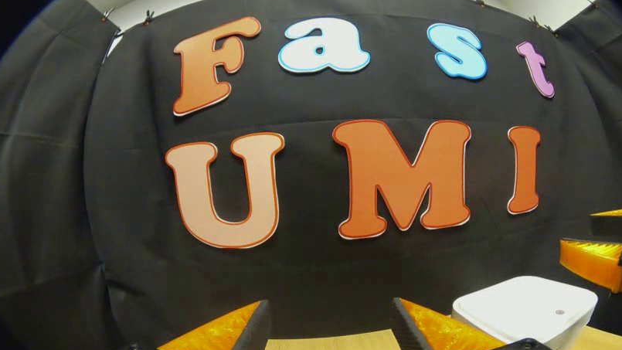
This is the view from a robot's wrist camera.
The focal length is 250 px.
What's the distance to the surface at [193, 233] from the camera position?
around 57.4 centimetres

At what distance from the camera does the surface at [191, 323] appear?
around 54.9 centimetres

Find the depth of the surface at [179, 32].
around 62.4 centimetres

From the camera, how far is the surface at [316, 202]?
around 56.6 centimetres

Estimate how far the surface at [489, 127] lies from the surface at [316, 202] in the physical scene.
around 52.3 centimetres

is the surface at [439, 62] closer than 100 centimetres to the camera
yep

